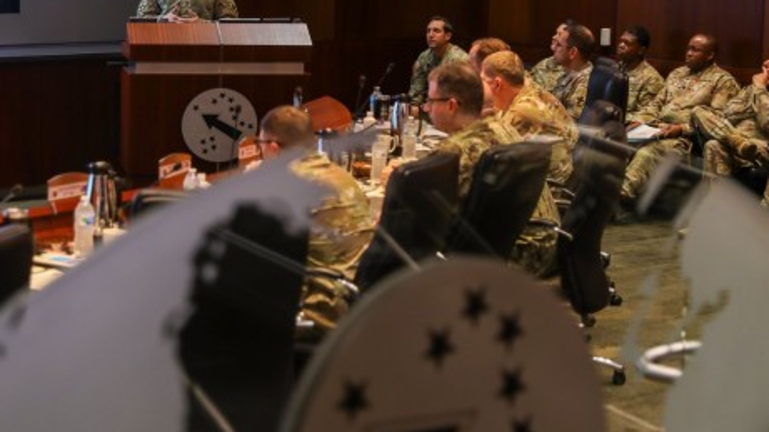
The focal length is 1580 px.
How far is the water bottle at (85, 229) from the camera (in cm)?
451.8
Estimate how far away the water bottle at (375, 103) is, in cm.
743.0
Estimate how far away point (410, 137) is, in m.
5.996
